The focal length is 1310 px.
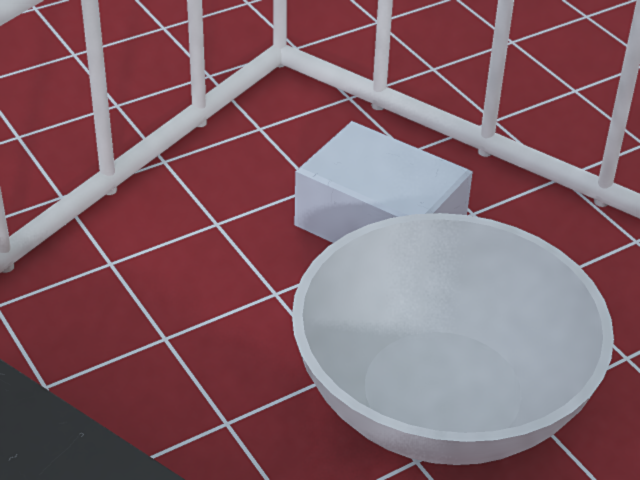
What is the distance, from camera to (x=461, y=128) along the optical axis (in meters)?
0.487

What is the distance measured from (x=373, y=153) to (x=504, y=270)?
66 mm

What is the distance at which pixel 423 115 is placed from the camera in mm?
494

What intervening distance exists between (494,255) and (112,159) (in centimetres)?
13.9

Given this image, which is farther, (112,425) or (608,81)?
(608,81)

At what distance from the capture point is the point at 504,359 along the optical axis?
40.6 centimetres

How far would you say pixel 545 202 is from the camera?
18.48 inches

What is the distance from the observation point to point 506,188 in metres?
0.475

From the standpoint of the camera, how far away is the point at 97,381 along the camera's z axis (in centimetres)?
40.0

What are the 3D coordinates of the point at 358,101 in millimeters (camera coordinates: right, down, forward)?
(15, -54, 513)

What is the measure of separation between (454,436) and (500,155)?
164 mm

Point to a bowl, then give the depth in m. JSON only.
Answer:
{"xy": [451, 336], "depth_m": 0.413}

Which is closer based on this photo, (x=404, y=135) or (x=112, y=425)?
(x=112, y=425)

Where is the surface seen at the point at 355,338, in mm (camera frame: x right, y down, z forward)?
(11, 30, 403)

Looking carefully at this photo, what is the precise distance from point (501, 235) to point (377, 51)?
11.5 centimetres

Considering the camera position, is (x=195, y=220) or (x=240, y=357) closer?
(x=240, y=357)

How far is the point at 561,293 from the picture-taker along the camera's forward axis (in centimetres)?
39.7

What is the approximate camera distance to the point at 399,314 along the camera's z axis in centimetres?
41.3
